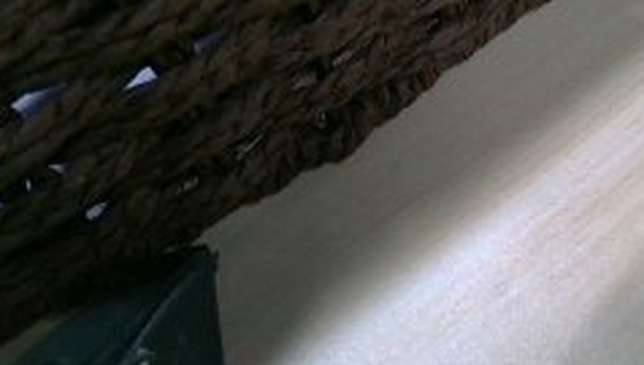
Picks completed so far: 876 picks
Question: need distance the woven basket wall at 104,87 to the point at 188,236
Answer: 2.9 cm.

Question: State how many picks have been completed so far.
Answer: 876 picks

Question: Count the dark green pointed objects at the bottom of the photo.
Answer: There is one dark green pointed object.

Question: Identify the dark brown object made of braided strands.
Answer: It appears to be part of a woven basket.

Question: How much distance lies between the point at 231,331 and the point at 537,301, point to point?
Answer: 5.1 cm.

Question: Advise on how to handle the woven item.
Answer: Grip it gently to avoid snagging the strands.

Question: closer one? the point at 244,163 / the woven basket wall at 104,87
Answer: The woven basket wall at 104,87.

